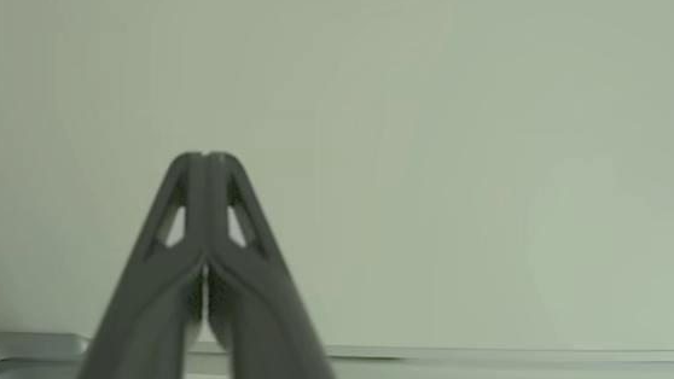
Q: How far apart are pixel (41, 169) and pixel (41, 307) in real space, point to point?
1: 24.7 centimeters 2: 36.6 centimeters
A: 1: 24.7 centimeters
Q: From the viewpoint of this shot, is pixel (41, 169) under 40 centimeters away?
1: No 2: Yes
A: 1: No
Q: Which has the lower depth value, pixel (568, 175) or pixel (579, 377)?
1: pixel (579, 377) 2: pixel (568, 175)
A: 2: pixel (568, 175)
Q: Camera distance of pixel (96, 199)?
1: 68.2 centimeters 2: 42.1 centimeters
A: 1: 68.2 centimeters
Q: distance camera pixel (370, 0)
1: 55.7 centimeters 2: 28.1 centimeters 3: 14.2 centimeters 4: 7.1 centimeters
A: 1: 55.7 centimeters
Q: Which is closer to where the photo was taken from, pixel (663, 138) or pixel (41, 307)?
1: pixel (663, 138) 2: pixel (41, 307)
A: 1: pixel (663, 138)
